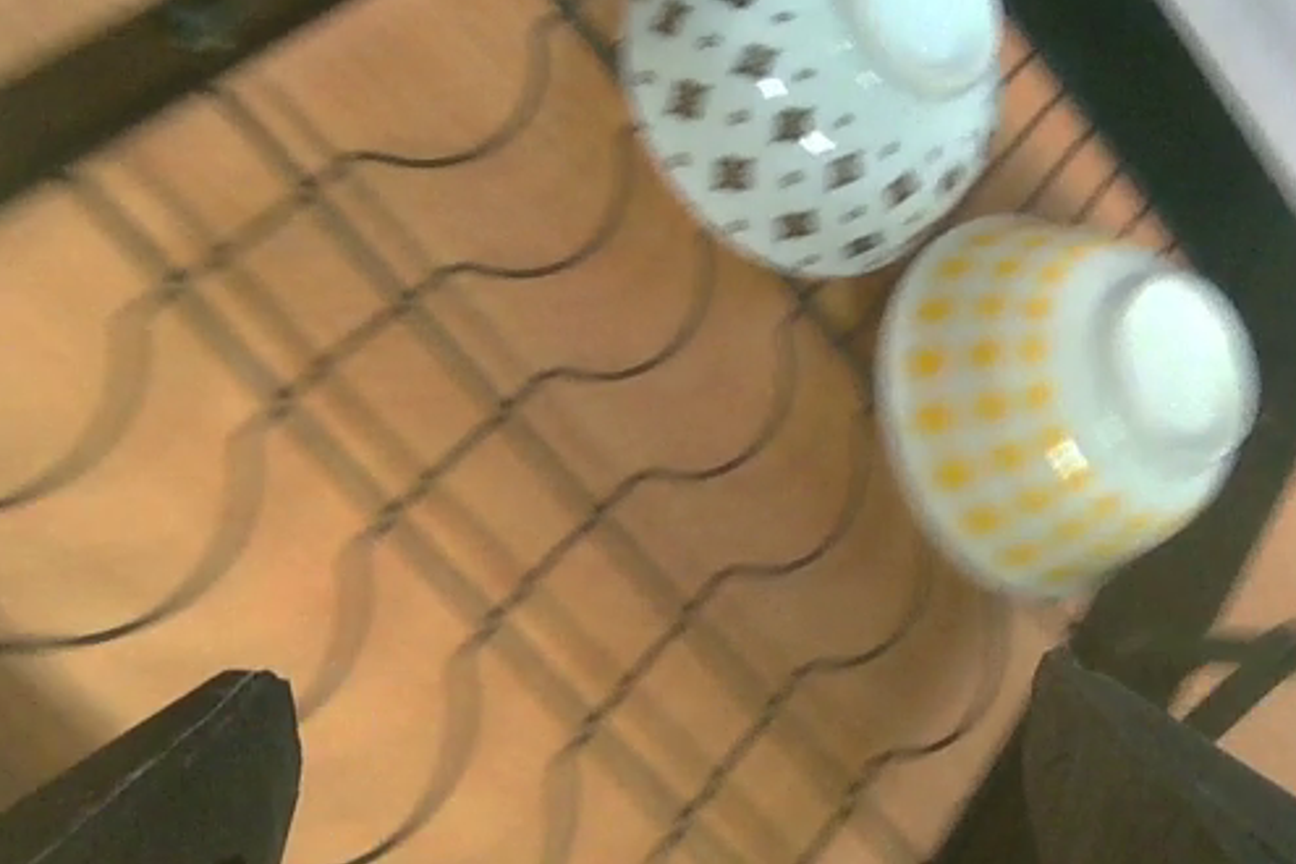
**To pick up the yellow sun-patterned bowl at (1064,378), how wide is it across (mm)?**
103 mm

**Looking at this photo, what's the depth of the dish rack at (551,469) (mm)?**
280 mm

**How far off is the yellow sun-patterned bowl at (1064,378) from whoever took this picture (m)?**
0.274 m

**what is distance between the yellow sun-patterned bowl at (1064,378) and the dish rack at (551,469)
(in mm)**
140 mm

